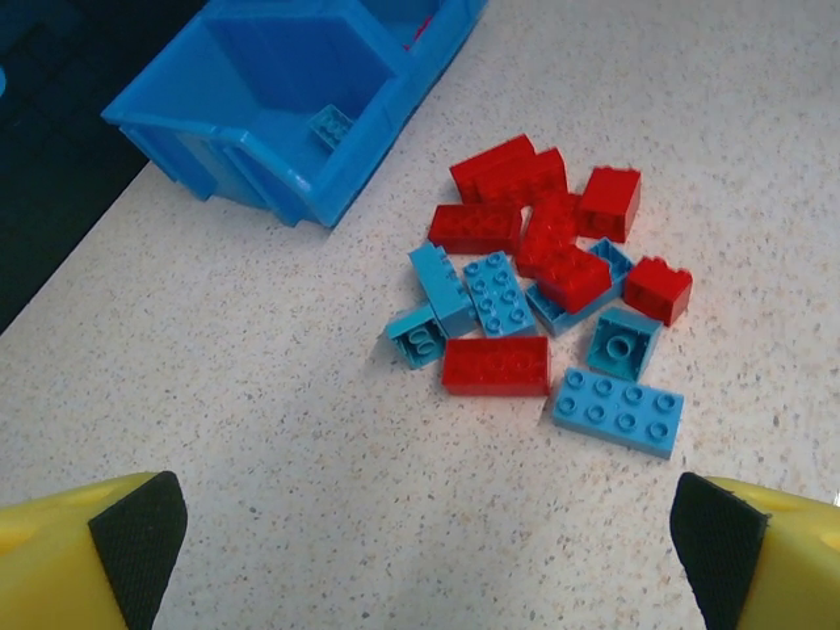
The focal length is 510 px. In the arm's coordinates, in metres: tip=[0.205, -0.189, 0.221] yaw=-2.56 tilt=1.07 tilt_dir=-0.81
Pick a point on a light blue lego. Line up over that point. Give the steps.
Light blue lego: at (620, 412)
Going straight down, the gripper lands at: (552, 594)
Gap right in the picture: about 0.049 m
Gap up in the picture: about 0.085 m
Picture right, in the arm's axes = (cos(yaw), sin(yaw)) = (cos(-2.56), sin(-2.56)) = (-0.836, -0.549)
Picture up, in the arm's axes = (-sin(yaw), cos(yaw)) = (0.549, -0.836)
Move = gap right * picture right + gap up * picture up = 0.049 * (-0.836, -0.549) + 0.085 * (0.549, -0.836) = (0.006, -0.098) m
Goal = tip + move = (0.205, -0.189) + (0.006, -0.098) = (0.211, -0.287) m
Length of the move = sqrt(0.006^2 + (-0.098)^2) = 0.098 m
Already lined up (within 0.02 m)? 0.098 >= 0.02, so no
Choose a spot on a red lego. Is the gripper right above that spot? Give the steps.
Red lego: at (503, 366)
Going straight down, the gripper lands at: (552, 594)
Gap right in the picture: about -0.012 m
Gap up in the picture: about 0.120 m
Picture right, in the arm's axes = (cos(yaw), sin(yaw)) = (cos(-2.56), sin(-2.56)) = (-0.836, -0.549)
Picture up, in the arm's axes = (-sin(yaw), cos(yaw)) = (0.549, -0.836)
Move = gap right * picture right + gap up * picture up = -0.012 * (-0.836, -0.549) + 0.120 * (0.549, -0.836) = (0.076, -0.094) m
Goal = tip + move = (0.205, -0.189) + (0.076, -0.094) = (0.281, -0.283) m
Length of the move = sqrt(0.076^2 + (-0.094)^2) = 0.121 m
Lined up (within 0.02 m)? 0.121 >= 0.02, so no
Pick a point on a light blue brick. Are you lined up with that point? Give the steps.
Light blue brick: at (625, 337)
Going straight down, the gripper lands at: (552, 594)
Gap right in the picture: about 0.059 m
Gap up in the picture: about 0.126 m
Picture right, in the arm's axes = (cos(yaw), sin(yaw)) = (cos(-2.56), sin(-2.56)) = (-0.836, -0.549)
Picture up, in the arm's axes = (-sin(yaw), cos(yaw)) = (0.549, -0.836)
Move = gap right * picture right + gap up * picture up = 0.059 * (-0.836, -0.549) + 0.126 * (0.549, -0.836) = (0.020, -0.138) m
Goal = tip + move = (0.205, -0.189) + (0.020, -0.138) = (0.225, -0.327) m
Length of the move = sqrt(0.020^2 + (-0.138)^2) = 0.139 m
Lined up (within 0.02 m)? 0.139 >= 0.02, so no
